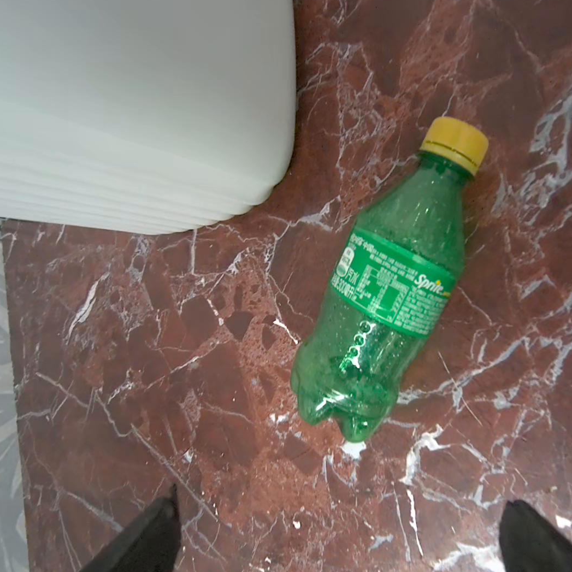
**Question:** Determine if the end effector, advanced 20 centimetres along its pointing direction, would still be short of the dimpled green bottle. (Y/N)
**Answer:** N

**Question:** can u tell if the dimpled green bottle is left or right of gripper
**Answer:** Right

**Question:** Which vertical adjustment, up or down in the camera picture, aims the jaws straight at the dimpled green bottle?
**Answer:** Up

**Question:** What's the z-distance of the yellow cap from the camera?
**Answer:** 17.2 centimetres

**Question:** Is the robot's tool lined up with the yellow cap, allowing 4.5 centimetres of error? (Y/N)
**Answer:** N

